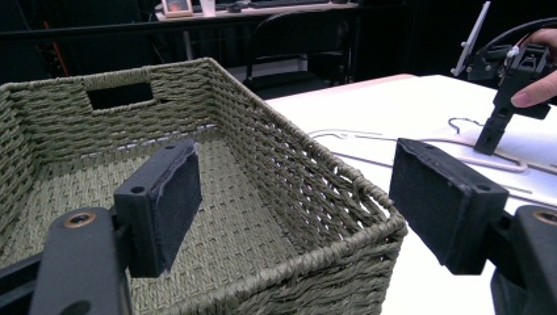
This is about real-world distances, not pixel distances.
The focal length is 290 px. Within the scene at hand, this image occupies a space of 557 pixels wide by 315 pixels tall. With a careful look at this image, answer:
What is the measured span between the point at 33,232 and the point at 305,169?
28.8 centimetres

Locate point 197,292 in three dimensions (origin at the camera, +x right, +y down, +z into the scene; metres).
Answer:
(-0.064, 0.109, 0.229)

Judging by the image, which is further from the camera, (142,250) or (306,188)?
(306,188)

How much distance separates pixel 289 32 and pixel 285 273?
106.7 centimetres

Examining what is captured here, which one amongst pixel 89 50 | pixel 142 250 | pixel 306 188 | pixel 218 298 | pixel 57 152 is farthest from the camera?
pixel 89 50

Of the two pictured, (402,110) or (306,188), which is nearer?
(306,188)

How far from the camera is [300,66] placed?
180.5cm

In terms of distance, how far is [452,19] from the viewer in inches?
42.92

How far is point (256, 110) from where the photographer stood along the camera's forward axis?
27.4 centimetres

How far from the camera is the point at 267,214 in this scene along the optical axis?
302 millimetres

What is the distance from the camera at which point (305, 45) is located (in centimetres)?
112.4

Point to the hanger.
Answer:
[477, 160]

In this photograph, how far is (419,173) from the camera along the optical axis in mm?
90

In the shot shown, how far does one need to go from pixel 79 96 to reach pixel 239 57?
5.672 feet

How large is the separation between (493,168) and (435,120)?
148 millimetres

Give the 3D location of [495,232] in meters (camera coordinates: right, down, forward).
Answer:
(0.054, 0.019, 0.069)

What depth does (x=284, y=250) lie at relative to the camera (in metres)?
0.261

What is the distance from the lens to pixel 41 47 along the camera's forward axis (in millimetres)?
1523
